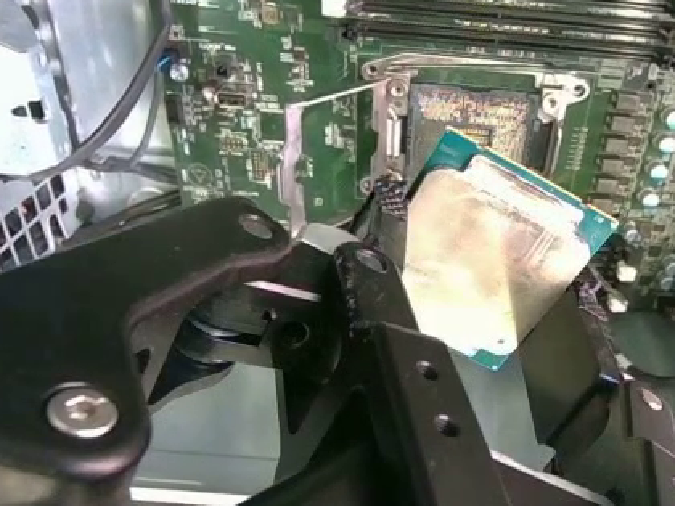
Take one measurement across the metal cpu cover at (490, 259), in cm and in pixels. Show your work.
Actual size ≈ 3.8 cm
Opposite edges: (408, 213), (556, 296)
Size in pixels = sqrt((556 - 408)^2 + (296 - 213)^2) = 170 px
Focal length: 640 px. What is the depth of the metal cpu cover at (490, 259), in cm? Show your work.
Distance = focal length * actual size / size in pixels = 640 * 3.8 / 170 = 14.3 cm
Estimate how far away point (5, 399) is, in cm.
6.1
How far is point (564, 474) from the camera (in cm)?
11.2
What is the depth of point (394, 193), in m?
0.14
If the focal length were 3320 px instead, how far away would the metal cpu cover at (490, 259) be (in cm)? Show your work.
Distance = focal length * actual size / size in pixels = 3320 * 3.8 / 170 = 74.2 cm
